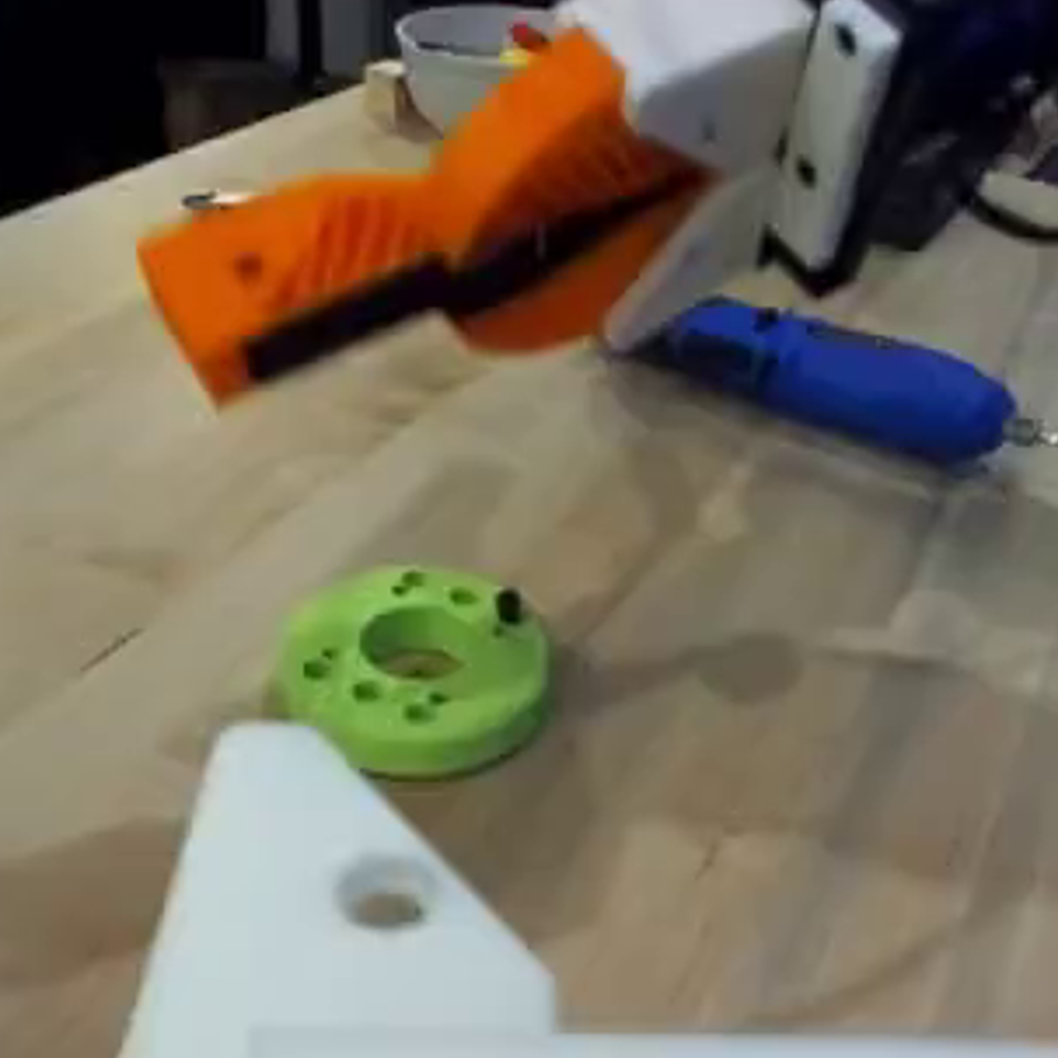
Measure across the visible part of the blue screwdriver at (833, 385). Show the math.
True span ≈ 4.6 cm
Endpoints: (819, 429), (852, 329)
Span in the image = √((852 − 819)² + (429 − 329)²) = 105 px
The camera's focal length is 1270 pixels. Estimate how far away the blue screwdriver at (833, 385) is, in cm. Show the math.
Distance = focal length × true span ÷ span in the image = 1270 × 4.6 ÷ 105 = 55.6 cm
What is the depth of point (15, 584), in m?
0.46
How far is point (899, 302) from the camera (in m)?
0.72
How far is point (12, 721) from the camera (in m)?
0.40
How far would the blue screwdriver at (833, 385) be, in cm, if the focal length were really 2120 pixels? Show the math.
Distance = focal length × true span ÷ span in the image = 2120 × 4.6 ÷ 105 = 92.9 cm
